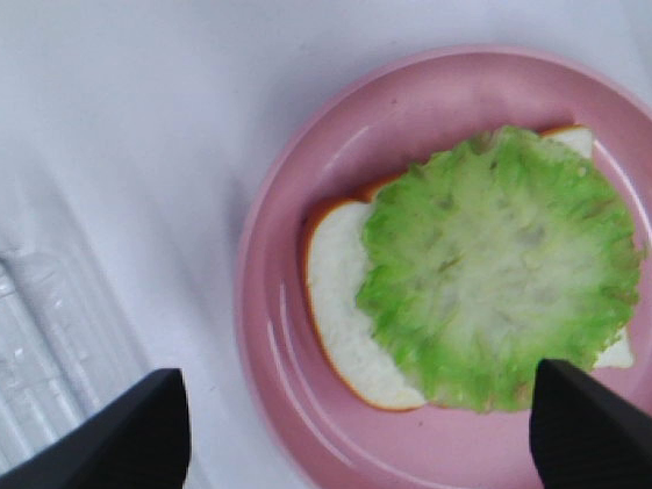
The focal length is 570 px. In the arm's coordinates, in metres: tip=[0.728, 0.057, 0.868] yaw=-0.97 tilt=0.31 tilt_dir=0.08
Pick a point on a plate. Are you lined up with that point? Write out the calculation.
Plate: pixel (435, 476)
Spot straight below the gripper: (307, 305)
Gap right in the image ~ 0.061 m
Gap up in the image ~ -0.081 m
Image right, in the arm's axes = (cos(yaw), sin(yaw)) = (cos(-0.97), sin(-0.97)) = (0.565, -0.825)
Image up, in the arm's axes = (-sin(yaw), cos(yaw)) = (0.825, 0.565)
Move = gap right * image right + gap up * image up = 0.061 * (0.565, -0.825) + (-0.081) * (0.825, 0.565) = (-0.032, -0.096) m
Goal = tip + move = (0.728, 0.057) + (-0.032, -0.096) = (0.696, -0.039) m
Length of the move = sqrt((-0.032)**2 + (-0.096)**2) = 0.101 m
Lined up (within 0.02 m)? 0.101 >= 0.02, so no
